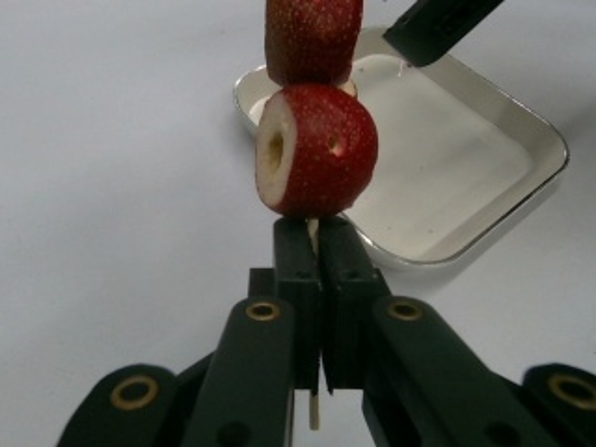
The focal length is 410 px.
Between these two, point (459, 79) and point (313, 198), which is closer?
point (313, 198)

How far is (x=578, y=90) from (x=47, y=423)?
375 millimetres

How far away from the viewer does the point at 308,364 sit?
0.08 metres

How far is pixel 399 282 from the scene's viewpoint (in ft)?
0.62

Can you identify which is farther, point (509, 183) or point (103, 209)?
point (509, 183)

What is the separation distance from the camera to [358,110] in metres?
0.09

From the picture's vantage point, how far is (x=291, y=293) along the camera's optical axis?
7.8 centimetres

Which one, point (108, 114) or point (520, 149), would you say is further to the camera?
point (520, 149)

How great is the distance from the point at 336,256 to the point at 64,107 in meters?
0.21

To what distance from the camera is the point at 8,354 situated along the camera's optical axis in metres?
0.14

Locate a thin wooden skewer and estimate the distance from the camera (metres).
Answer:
(311, 228), 0.101 metres

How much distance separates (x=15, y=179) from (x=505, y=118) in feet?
0.91

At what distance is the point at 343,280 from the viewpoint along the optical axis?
78mm

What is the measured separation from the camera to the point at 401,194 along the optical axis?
217 mm

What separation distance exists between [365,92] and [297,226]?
0.619 ft

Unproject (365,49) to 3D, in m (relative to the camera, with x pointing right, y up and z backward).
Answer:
(0.046, 0.120, -0.281)

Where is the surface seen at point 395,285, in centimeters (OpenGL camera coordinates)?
(4.4, -2.8, -18.8)

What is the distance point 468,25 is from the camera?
16.4cm
